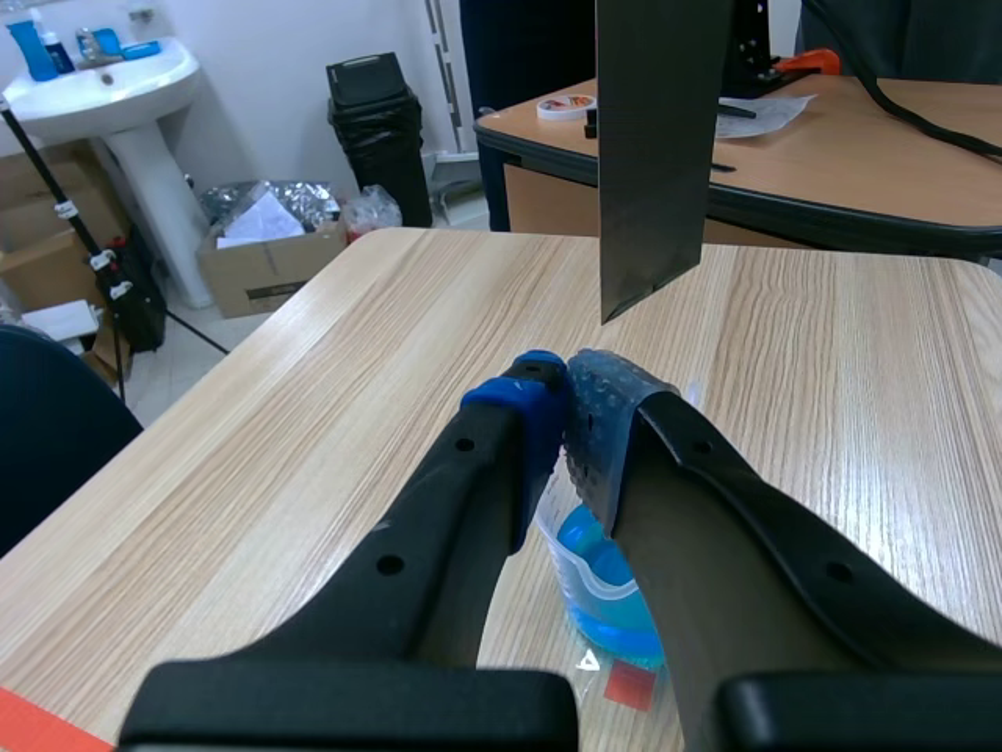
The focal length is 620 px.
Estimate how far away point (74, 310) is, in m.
1.821
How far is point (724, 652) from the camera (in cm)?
7.6
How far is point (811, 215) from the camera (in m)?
0.563
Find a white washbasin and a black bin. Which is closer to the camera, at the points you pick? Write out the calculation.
White washbasin: at (122, 94), depth ≈ 180.3 cm
Black bin: at (373, 113), depth ≈ 208.3 cm
Comparison: 180.3 < 208.3
Closer to the camera: white washbasin
